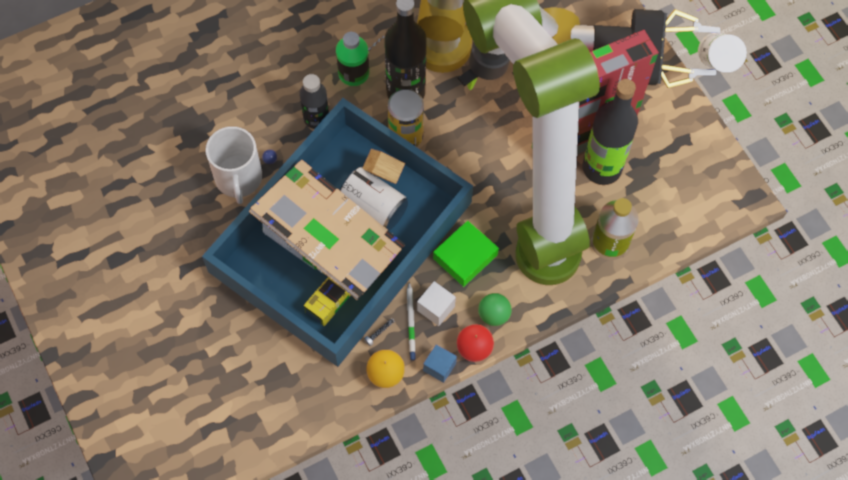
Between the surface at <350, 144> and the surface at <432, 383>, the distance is 0.49 m.
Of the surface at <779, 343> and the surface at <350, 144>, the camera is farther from the surface at <779, 343>.
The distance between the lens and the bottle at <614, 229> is 2.29 m.
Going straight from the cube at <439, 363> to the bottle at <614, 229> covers 0.38 m.
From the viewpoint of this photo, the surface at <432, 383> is 2.31 m away.
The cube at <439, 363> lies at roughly 2.28 m from the camera.
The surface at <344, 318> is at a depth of 2.35 m.
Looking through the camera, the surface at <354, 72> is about 2.49 m away.
